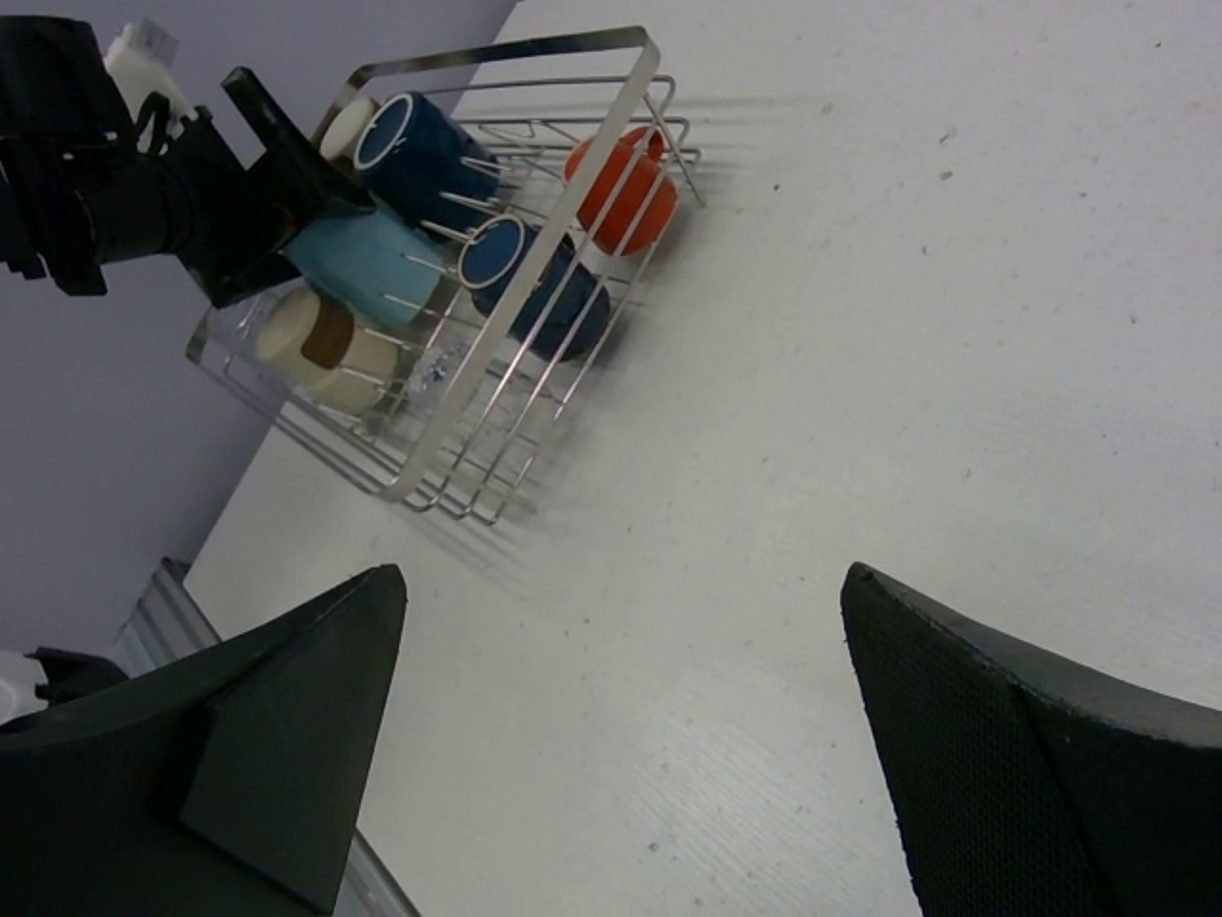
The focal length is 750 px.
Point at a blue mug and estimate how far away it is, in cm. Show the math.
Pixel: (413, 153)
Edges: (396, 206), (461, 129)
Apparent size = √((461 - 396)² + (206 - 129)²) = 101 px
Actual size ≈ 7.9 cm
Depth = focal length × actual size / apparent size = 750 × 7.9 / 101 = 58.7 cm
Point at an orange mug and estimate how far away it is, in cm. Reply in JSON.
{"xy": [646, 172], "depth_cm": 45.1}
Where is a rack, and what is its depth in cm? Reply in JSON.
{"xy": [527, 119], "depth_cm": 64.4}
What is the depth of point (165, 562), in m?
0.758
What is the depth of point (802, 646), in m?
0.346
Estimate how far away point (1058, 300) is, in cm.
33.9
